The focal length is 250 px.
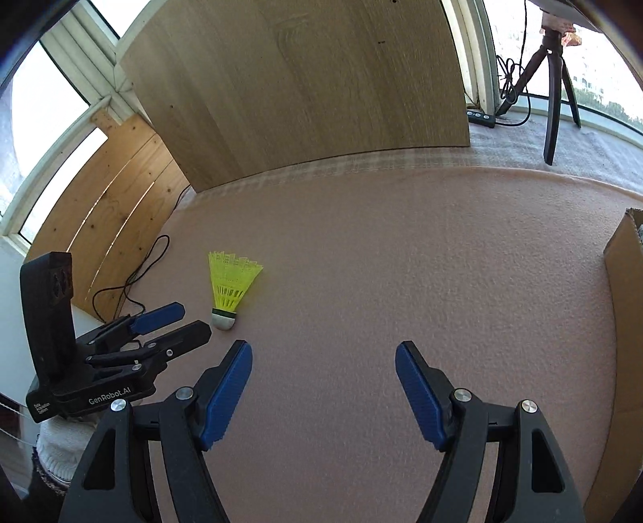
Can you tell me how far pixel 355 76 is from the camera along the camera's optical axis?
22.9 centimetres

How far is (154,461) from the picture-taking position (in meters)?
0.205

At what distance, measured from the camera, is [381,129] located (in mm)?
280

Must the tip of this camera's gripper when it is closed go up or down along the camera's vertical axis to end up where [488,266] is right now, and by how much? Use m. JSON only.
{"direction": "up", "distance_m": 0.047}

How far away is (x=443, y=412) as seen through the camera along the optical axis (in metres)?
0.064

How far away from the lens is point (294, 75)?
247mm

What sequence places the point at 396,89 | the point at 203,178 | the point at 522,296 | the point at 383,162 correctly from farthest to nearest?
the point at 203,178 > the point at 383,162 > the point at 396,89 > the point at 522,296

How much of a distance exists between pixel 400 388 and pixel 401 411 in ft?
0.057

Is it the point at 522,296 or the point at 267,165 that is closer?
the point at 522,296

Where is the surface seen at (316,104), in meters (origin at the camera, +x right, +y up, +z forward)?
(-0.009, 0.239, 0.278)

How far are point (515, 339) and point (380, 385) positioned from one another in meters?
0.111

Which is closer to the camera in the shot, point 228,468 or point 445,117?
point 228,468

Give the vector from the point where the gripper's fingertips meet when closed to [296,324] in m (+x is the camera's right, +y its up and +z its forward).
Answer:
(-0.025, -0.005, 0.098)

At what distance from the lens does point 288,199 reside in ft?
1.082

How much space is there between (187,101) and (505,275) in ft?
1.724

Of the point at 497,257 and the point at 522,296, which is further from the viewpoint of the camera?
the point at 497,257

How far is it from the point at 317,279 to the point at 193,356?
0.180m

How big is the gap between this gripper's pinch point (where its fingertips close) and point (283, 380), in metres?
0.098

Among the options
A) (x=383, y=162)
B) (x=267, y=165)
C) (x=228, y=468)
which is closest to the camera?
(x=228, y=468)

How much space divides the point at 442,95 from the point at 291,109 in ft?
0.680

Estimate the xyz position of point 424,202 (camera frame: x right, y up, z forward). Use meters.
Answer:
(0.106, 0.081, 0.235)

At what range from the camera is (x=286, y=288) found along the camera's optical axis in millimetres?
253

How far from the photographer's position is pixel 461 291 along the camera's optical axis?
0.585 feet

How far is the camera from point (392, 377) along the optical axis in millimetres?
170

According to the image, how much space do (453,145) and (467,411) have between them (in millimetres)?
319

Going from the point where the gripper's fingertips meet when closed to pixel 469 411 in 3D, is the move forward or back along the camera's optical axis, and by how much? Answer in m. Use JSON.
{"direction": "back", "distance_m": 0.068}

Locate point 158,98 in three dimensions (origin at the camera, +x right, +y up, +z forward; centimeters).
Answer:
(-32.4, 35.6, 30.8)
